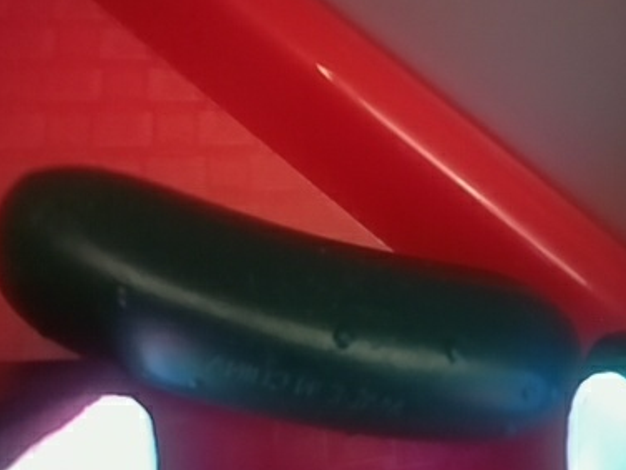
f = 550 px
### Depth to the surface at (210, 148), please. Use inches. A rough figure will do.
4 in

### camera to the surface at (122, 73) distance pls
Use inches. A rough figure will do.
4 in

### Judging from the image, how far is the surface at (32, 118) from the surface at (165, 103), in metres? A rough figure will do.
0.02 m

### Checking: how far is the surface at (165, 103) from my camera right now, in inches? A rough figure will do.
4 in

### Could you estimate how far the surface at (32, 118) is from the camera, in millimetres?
86 mm

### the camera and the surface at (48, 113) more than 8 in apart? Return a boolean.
false

